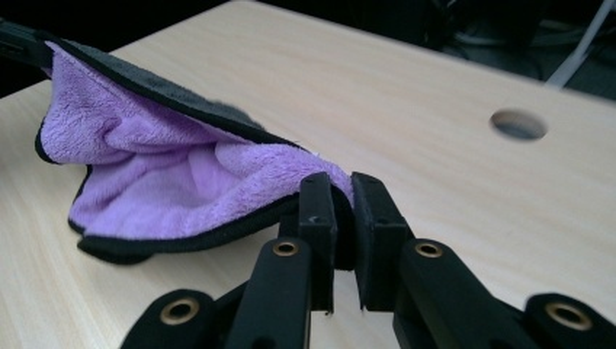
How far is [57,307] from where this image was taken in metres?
0.226

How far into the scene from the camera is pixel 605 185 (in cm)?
25.4

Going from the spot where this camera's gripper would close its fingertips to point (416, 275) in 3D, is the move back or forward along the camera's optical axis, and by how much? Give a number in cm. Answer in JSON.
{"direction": "back", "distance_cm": 5.0}

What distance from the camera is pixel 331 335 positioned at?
0.198 m

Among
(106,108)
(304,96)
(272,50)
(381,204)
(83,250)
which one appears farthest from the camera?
(272,50)

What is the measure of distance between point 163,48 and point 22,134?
225mm

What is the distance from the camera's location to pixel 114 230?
0.202 metres

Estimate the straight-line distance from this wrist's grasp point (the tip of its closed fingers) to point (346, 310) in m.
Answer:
0.125

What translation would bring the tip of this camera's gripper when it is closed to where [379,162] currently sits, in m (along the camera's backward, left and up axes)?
(-0.181, -0.059, 0.021)

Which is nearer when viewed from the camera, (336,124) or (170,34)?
(336,124)

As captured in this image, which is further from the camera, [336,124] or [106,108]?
[336,124]

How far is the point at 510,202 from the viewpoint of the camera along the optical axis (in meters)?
0.251

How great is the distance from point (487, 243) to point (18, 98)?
23.16 inches

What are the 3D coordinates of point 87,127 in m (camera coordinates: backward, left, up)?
(-0.210, 0.147, 0.032)

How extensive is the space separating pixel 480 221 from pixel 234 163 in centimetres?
19.4

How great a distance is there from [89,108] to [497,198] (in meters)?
0.311

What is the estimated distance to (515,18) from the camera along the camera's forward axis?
1.459 metres

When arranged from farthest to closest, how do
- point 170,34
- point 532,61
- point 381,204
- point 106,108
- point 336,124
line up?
point 532,61 → point 170,34 → point 336,124 → point 106,108 → point 381,204

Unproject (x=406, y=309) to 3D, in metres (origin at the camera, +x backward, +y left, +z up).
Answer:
(-0.071, -0.023, -0.030)

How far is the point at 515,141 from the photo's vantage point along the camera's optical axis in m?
0.295

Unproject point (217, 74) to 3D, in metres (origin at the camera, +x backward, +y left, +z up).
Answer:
(-0.424, 0.120, 0.135)

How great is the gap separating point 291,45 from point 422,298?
0.459 metres

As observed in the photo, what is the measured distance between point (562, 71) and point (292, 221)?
76.43 inches

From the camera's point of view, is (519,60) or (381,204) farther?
(519,60)

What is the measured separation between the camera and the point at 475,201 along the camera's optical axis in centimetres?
25.5

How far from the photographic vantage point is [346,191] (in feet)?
0.335

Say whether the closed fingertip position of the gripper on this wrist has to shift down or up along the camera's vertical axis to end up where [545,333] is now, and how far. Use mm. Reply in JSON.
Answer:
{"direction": "down", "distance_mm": 17}
